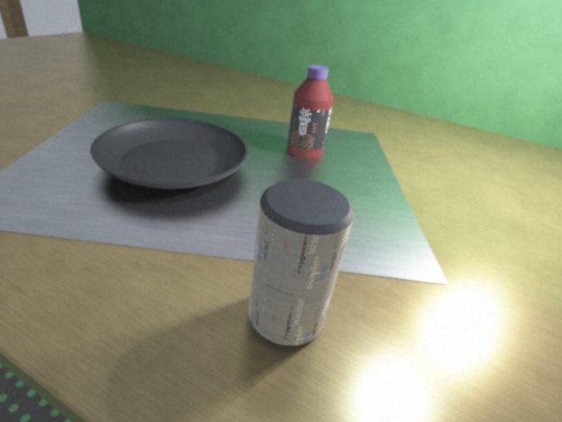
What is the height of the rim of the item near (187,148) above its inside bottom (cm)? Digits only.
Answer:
2.4
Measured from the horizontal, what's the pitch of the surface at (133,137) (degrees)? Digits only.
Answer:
33
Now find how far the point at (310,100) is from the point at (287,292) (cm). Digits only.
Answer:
36.4
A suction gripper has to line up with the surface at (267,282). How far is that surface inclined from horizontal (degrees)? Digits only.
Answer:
90
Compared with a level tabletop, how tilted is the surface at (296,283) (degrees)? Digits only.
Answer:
90
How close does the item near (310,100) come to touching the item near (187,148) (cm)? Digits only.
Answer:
8.3
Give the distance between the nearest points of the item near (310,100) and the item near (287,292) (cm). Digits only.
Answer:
29.6
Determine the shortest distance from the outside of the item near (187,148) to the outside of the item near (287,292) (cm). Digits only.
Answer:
16.7
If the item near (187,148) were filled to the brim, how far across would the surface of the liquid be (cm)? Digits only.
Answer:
20.7
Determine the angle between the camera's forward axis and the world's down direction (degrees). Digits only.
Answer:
57
